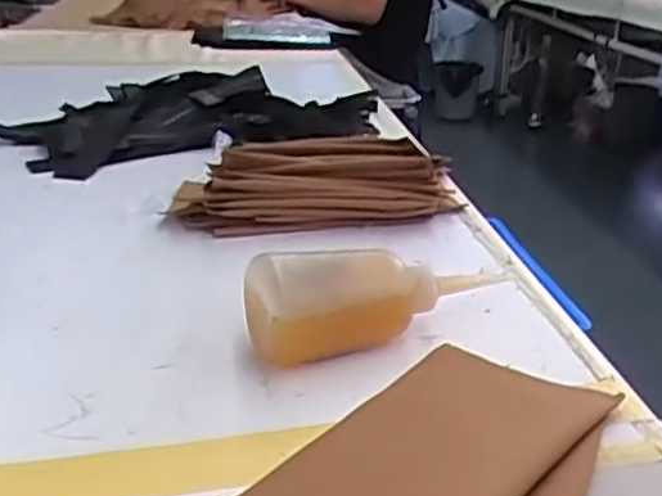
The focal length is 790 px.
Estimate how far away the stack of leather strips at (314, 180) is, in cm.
67.4
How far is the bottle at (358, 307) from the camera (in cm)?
49.0
